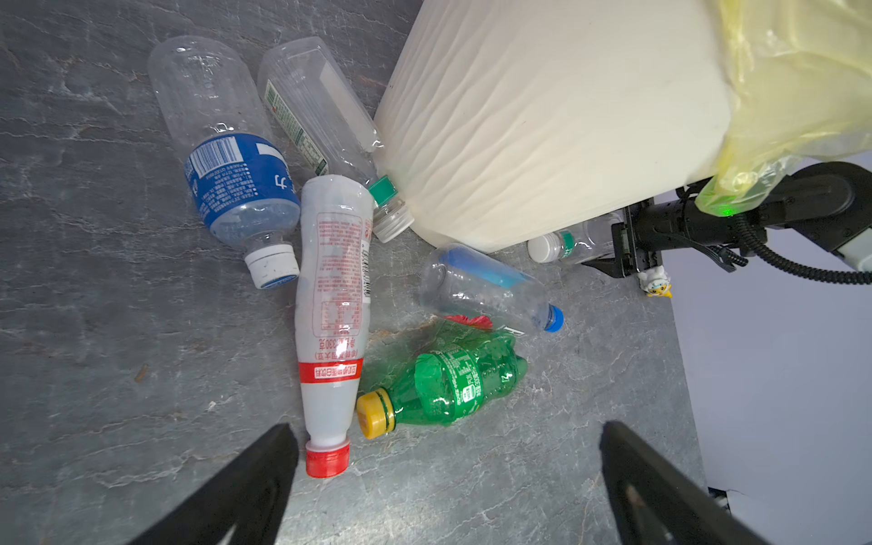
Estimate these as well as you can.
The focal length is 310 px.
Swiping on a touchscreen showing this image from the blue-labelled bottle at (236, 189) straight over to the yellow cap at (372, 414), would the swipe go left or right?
right

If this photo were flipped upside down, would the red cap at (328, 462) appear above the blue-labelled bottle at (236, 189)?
yes

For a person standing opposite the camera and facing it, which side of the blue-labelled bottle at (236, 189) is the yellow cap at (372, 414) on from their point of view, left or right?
left

